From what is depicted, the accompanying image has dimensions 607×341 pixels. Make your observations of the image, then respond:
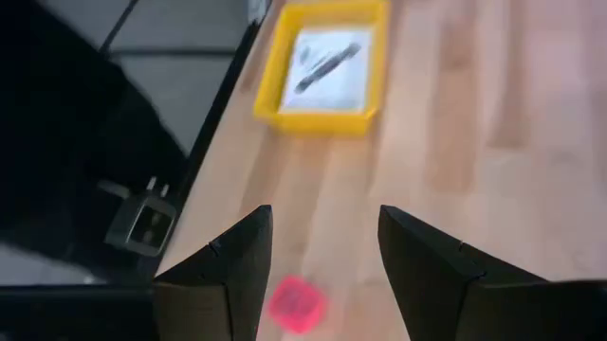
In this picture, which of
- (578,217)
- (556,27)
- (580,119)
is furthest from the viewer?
(556,27)

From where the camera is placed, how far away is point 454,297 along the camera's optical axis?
65 millimetres

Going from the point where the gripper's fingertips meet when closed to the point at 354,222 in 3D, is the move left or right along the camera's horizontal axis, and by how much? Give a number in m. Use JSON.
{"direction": "right", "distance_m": 0.036}

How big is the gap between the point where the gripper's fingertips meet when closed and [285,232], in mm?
184

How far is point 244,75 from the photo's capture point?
0.393 metres

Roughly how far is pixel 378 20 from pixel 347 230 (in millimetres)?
213

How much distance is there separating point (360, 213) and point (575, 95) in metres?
0.227

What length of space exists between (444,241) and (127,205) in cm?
28.2

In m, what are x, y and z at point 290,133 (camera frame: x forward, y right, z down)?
(0.335, -0.012, -0.038)

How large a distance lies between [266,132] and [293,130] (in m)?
0.036

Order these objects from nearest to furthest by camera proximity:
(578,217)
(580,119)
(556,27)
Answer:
(578,217) < (580,119) < (556,27)

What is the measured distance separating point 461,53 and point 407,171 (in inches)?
6.10

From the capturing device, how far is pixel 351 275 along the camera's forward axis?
0.843 feet

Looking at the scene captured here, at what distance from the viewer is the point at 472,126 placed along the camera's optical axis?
0.957ft

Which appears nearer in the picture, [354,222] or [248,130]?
[354,222]

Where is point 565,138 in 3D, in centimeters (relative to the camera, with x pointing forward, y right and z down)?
(26.7, 23.1, -2.5)

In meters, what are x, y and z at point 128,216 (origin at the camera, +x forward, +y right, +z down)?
(0.276, -0.156, 0.044)

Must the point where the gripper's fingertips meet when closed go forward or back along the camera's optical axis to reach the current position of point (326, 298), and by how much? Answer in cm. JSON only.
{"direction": "forward", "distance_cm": 14.4}

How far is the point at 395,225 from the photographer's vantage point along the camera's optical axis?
0.091 metres

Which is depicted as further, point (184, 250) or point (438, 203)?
point (184, 250)

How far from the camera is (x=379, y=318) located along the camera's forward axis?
0.238 m

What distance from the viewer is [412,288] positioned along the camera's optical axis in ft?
0.272

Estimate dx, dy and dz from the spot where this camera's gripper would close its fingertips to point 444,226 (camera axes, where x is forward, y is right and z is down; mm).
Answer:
(148, 109, 31)

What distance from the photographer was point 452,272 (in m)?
0.065

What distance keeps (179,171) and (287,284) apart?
0.618ft

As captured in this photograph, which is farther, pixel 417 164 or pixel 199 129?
pixel 199 129

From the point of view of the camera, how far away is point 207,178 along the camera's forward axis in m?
0.333
